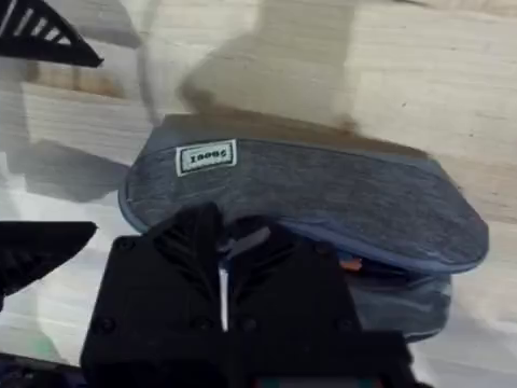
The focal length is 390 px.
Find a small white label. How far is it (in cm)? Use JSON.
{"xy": [208, 155], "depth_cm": 22.5}
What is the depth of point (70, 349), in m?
0.40
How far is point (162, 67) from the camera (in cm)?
27.6
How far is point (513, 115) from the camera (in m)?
0.27
